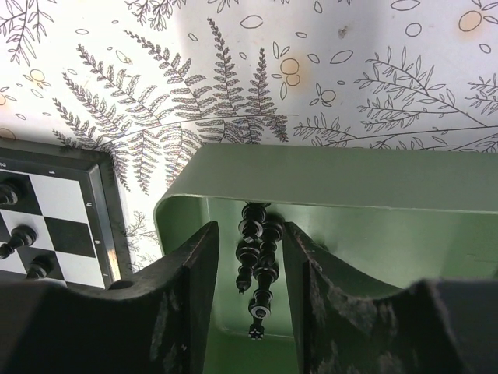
Prompt: Which way should the gripper drift, right or left, to steer clear of the black chessman located at (23, 235)?
Response: right

Prompt: After a top-bottom mirror of this image, would the part of the green tray located at (419, 195) sit in the right or left half?
Response: right

